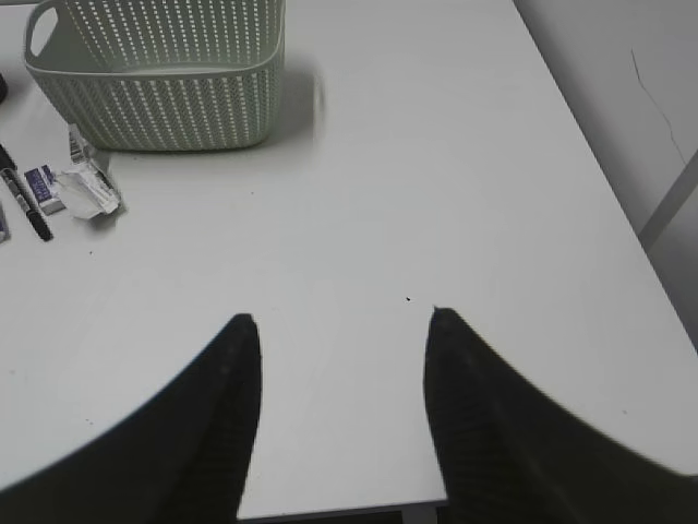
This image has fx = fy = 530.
Looking down the gripper's axis, how far ahead of the tips is the basket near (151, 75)? Round it.
=> 32 centimetres
Check the wrist cam and decide if the hand goes up or down to aim at the basket.
=> up
Before grasping the basket, does the gripper need to go left?
=> yes
